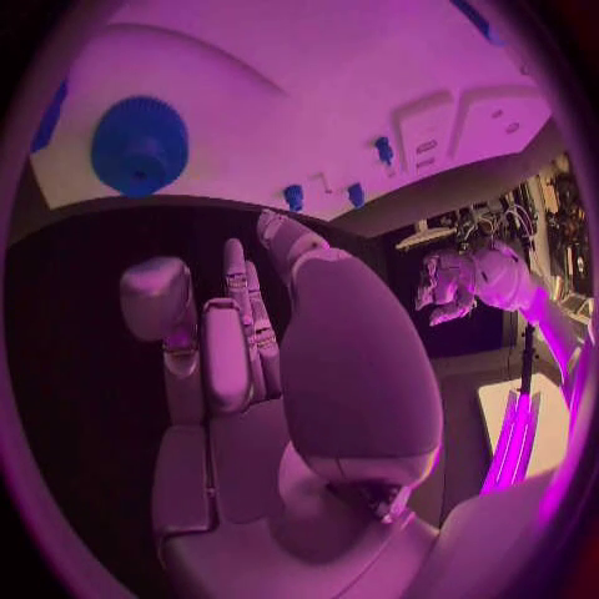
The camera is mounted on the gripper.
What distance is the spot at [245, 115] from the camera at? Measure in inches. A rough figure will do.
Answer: 3 inches
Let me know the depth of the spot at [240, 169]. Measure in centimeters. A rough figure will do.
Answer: 12 centimeters
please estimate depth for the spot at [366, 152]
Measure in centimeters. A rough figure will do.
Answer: 14 centimeters
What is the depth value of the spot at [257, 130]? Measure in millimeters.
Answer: 90 millimeters
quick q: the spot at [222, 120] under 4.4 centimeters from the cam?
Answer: no
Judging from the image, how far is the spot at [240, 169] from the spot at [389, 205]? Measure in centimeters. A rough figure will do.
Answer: 31 centimeters
